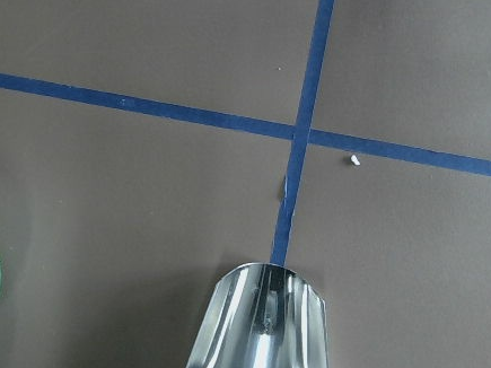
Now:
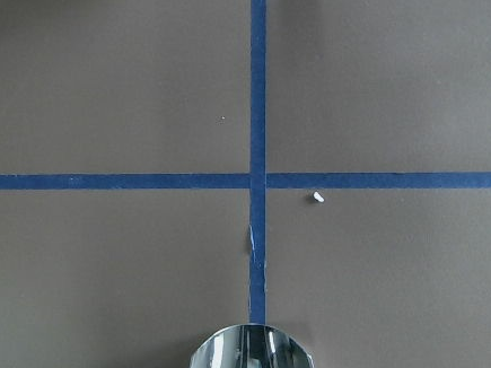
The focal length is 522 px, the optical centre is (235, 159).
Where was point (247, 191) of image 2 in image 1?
[290, 142]
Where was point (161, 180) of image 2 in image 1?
[210, 117]
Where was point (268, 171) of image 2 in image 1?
[312, 127]
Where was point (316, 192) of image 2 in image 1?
[354, 155]
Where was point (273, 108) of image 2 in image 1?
[329, 69]
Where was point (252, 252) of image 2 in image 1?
[283, 199]
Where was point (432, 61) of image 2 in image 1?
[488, 52]
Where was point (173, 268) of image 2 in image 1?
[207, 201]
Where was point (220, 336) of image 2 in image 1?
[245, 270]
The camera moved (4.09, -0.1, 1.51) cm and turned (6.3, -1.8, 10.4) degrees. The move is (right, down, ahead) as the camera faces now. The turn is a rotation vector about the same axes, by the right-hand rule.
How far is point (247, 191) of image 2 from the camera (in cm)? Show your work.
Same point in image 1: (290, 142)
Lens distortion: small
Without the rotation = (290, 142) rotated by (-6.3, 1.8, -10.4) degrees = (308, 188)
Parallax in x = 308 − 247 = 61 px
Pixels from centre = 308 − 235 = 73 px
Depth = (focal length × move right − pixels from centre × move ahead) ÷ parallax = (522 × 4.09 − 73 × 1.51) ÷ 61 = (2134.98 − 110.23) ÷ 61 = 2024.75 ÷ 61 = 33.2 cm
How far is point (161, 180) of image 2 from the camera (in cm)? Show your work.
Same point in image 1: (210, 117)
Lens distortion: small
Without the rotation = (210, 117) rotated by (-6.3, 1.8, -10.4) degrees = (224, 178)
Parallax in x = 224 − 161 = 63 px
Pixels from centre = 224 − 235 = -11 px
Depth = (focal length × move right − pixels from centre × move ahead) ÷ parallax = (522 × 4.09 − (-11) × 1.51) ÷ 63 = (2134.98 − (-16.61)) ÷ 63 = 2151.59 ÷ 63 = 34.2 cm
